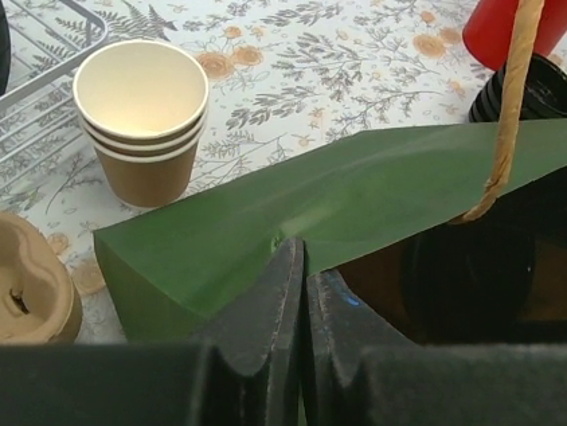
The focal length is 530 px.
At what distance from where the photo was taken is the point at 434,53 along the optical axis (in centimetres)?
61.0

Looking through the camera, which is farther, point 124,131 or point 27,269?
point 124,131

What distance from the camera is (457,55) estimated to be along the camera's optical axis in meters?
0.61

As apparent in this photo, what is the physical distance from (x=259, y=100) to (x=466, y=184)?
1.269 feet

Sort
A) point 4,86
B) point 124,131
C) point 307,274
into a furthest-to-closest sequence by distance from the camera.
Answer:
point 4,86
point 124,131
point 307,274

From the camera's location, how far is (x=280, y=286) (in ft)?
0.35

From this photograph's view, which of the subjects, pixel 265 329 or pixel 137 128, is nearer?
pixel 265 329

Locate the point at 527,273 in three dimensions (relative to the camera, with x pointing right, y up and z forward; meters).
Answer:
(0.114, -0.028, 0.241)

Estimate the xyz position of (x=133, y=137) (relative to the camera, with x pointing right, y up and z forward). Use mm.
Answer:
(-94, 48, 335)

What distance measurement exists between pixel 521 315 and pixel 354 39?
0.43m

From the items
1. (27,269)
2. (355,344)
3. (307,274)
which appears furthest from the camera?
(27,269)

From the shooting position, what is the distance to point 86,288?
1.304 feet

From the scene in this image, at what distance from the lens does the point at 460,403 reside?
31 mm

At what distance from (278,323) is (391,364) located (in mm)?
57

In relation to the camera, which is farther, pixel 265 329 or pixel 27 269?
pixel 27 269

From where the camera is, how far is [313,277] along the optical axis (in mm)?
115

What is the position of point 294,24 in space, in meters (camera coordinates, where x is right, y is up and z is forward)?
(0.013, 0.214, 0.592)

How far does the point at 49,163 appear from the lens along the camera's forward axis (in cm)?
44.8

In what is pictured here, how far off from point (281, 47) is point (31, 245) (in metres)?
0.35

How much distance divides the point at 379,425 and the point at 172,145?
0.34 meters

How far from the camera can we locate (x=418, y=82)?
1.895 feet

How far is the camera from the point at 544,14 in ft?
1.76
